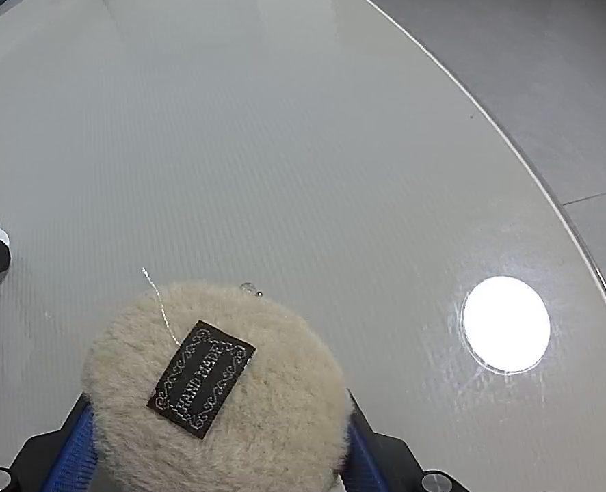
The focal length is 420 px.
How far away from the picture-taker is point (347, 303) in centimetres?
18.4

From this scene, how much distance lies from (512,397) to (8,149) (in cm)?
37.0

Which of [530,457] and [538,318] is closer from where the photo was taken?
[530,457]

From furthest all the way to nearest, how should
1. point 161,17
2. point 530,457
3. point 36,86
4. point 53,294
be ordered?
point 161,17 > point 36,86 > point 53,294 > point 530,457

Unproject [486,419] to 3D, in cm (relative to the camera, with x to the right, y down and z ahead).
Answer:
(8.0, 6.7, 15.3)

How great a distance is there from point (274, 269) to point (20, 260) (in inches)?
6.07

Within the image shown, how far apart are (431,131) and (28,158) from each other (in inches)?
10.89

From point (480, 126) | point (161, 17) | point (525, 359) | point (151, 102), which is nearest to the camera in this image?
point (525, 359)

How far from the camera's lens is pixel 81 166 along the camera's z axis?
0.806 feet

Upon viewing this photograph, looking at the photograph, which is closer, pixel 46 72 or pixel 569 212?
pixel 46 72

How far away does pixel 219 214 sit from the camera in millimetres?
213

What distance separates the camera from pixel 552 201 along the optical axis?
20.6 centimetres

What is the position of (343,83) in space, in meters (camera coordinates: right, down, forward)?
(0.030, -0.107, 0.262)

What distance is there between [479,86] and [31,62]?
1.445 meters

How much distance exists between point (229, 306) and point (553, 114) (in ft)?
5.302

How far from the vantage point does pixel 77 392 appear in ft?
0.548

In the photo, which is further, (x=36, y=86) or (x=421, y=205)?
(x=36, y=86)

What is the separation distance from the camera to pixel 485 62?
4.802 feet

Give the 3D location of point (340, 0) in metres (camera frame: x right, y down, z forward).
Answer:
(0.043, -0.218, 0.329)

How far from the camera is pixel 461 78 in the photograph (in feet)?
4.611

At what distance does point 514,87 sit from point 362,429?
1.649 metres

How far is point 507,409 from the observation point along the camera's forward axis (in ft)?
0.504

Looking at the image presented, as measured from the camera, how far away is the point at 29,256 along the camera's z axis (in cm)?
21.2
